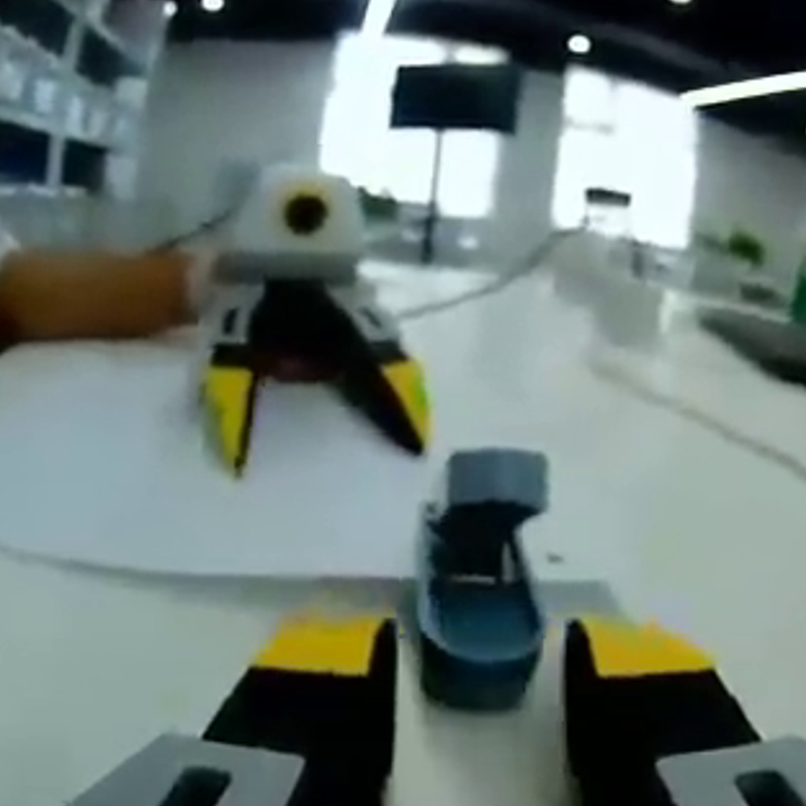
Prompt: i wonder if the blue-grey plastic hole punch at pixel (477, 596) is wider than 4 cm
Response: No

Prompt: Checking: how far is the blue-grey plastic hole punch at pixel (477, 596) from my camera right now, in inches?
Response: 5 in

